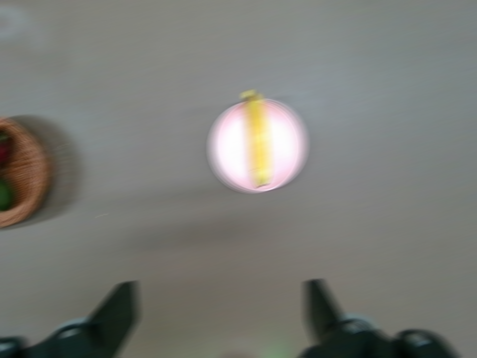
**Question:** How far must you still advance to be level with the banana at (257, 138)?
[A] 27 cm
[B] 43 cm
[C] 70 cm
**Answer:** B

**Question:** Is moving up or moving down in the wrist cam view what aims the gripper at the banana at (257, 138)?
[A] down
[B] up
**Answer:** B

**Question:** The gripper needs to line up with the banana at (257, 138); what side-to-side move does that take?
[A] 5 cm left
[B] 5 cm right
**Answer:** B

